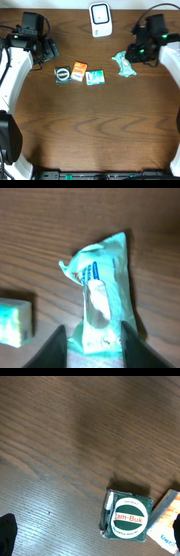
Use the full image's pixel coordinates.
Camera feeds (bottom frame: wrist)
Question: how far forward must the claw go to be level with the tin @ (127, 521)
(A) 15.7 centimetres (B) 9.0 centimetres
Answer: (B) 9.0 centimetres

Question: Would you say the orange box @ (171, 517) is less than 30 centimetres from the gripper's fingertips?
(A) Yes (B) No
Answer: (A) Yes

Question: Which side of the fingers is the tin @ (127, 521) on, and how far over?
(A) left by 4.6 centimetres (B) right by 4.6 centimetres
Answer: (B) right by 4.6 centimetres

